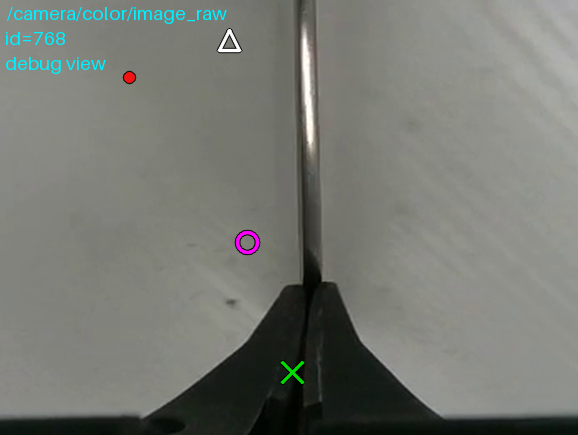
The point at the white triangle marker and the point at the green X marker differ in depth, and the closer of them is the point at the green X marker.
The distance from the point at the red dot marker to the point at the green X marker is 8.8 centimeters.
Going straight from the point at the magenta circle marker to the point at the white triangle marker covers 4.7 centimeters.
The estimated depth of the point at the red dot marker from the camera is 15.3 centimeters.
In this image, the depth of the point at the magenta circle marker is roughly 16.1 centimeters.
